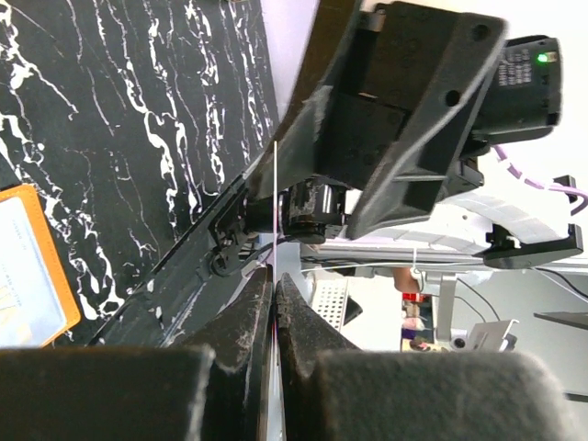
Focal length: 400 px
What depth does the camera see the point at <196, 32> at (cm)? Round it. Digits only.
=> 45
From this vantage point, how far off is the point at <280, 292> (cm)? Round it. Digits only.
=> 11
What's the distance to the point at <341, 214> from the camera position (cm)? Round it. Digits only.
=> 50
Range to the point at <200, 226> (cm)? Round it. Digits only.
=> 46
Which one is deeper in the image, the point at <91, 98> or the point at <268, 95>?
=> point at <268, 95>
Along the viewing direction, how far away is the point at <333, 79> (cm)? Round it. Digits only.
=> 21
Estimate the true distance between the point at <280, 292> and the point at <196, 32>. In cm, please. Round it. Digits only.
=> 43
